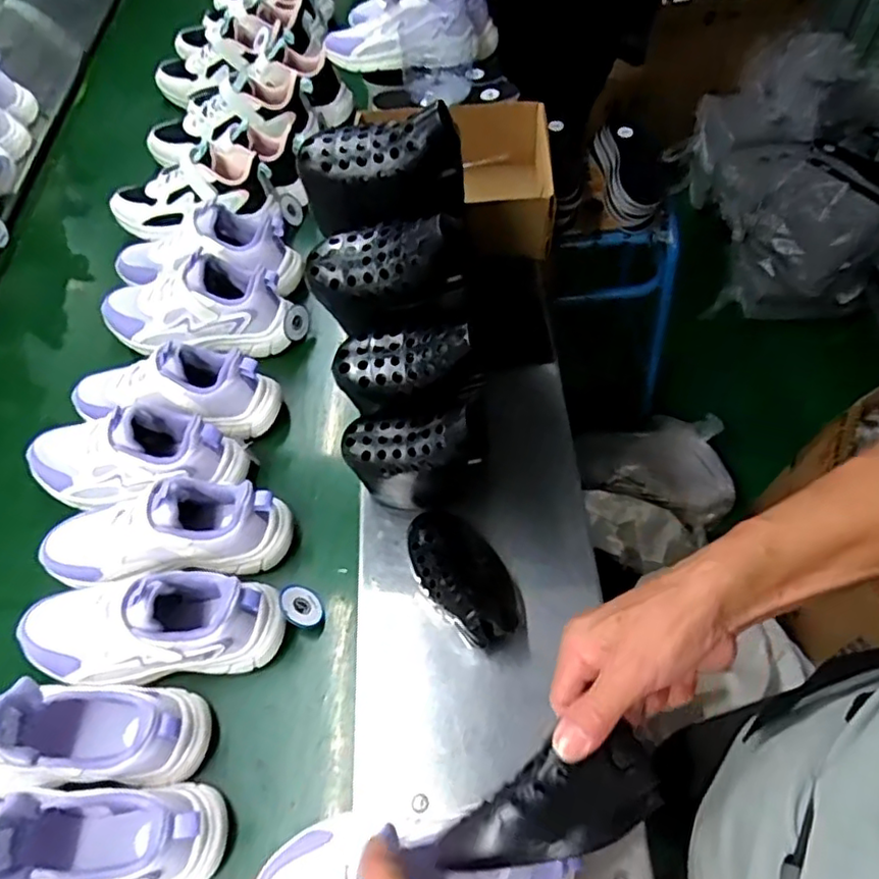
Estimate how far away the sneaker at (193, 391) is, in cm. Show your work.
Edges: (77, 383), (280, 411)
True size across the line of sight ≈ 23.5 cm
Size in pixels = sqrt((280 - 77)^2 + (411 - 383)^2) = 205 px
Focal length ≈ 640 px
Distance from the camera = focal length * true size / size in pixels = 640 * 23.5 / 205 = 73.4 cm
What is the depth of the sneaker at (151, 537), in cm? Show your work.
Edges: (39, 545), (294, 528)
True size across the line of sight ≈ 25.4 cm
Size in pixels = sqrt((294 - 39)^2 + (545 - 528)^2) = 256 px
Distance from the camera = focal length * true size / size in pixels = 640 * 25.4 / 256 = 63.5 cm
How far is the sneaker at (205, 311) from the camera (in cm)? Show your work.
Edges: (100, 308), (309, 315)
True size across the line of sight ≈ 26.0 cm
Size in pixels = sqrt((309 - 100)^2 + (315 - 308)^2) = 209 px
Distance from the camera = focal length * true size / size in pixels = 640 * 26.0 / 209 = 79.6 cm
